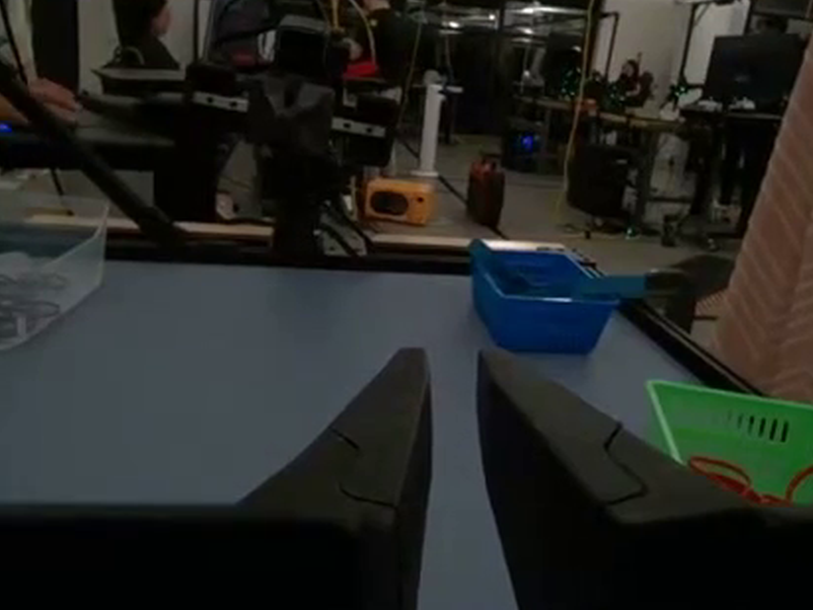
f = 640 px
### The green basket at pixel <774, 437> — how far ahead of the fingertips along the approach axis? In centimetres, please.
25.1 centimetres

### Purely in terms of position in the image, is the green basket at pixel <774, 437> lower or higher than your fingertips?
lower

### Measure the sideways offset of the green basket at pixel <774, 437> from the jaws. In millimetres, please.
right: 234 millimetres

